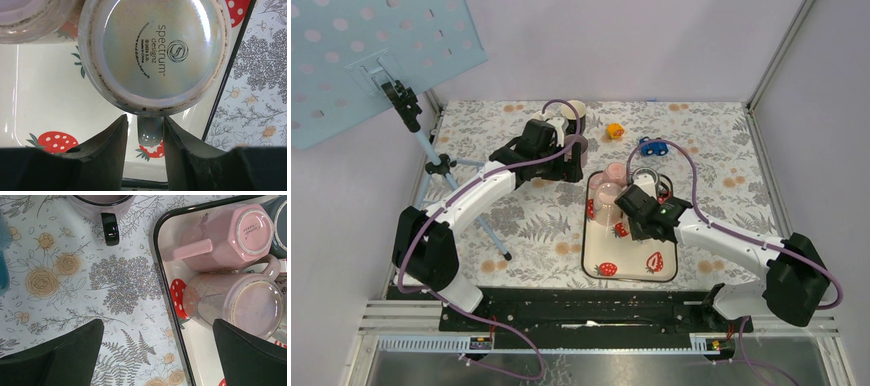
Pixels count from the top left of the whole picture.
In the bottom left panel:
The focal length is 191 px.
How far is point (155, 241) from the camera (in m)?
0.273
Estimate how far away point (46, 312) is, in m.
0.257
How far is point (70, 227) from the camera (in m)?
0.254
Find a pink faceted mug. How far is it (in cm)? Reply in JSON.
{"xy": [234, 235], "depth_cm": 19.7}
